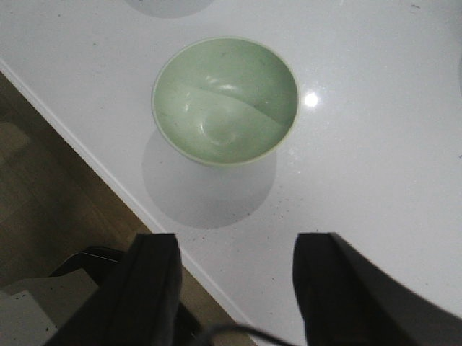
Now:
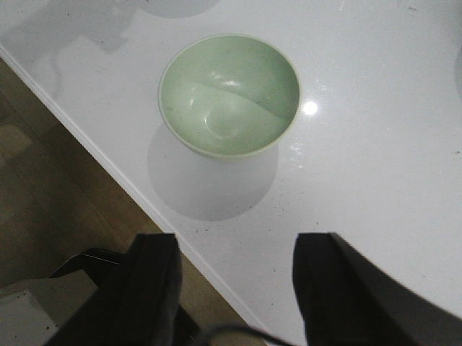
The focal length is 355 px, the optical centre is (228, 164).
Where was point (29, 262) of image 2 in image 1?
[30, 260]
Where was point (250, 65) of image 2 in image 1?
[247, 68]
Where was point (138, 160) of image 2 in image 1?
[133, 166]
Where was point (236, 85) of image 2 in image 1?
[233, 89]
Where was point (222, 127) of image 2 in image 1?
[219, 132]
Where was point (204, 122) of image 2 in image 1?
[200, 128]
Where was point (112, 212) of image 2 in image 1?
[112, 209]
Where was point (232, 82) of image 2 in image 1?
[228, 86]
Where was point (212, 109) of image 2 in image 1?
[208, 114]
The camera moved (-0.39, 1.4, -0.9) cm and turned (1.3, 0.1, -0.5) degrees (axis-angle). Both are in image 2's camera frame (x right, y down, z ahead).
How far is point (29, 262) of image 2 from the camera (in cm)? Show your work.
In image 1: (30, 260)
Lens distortion: small
Corrected for the turn = (30, 260) rotated by (-1.3, -0.1, 0.5) degrees = (27, 267)
Disparity in y = 267 - 262 = 5 px, too small to triangulate
Estimated depth ≈ 115.0 cm
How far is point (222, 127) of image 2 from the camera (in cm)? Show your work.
In image 1: (219, 132)
Lens distortion: small
Corrected for the turn = (219, 132) rotated by (-1.3, -0.1, 0.5) degrees = (219, 140)
Disparity in y = 140 - 127 = 13 px
Pixels from centre = 140 - 164 = -24 px
Depth = (focal length · move down - pixels from centre · move ahead) / disparity = (355 · 1.4 - (-24) · (-0.9)) / 13 = (497 - 21.6) / 13 = 475.4 / 13 = 36.6 cm
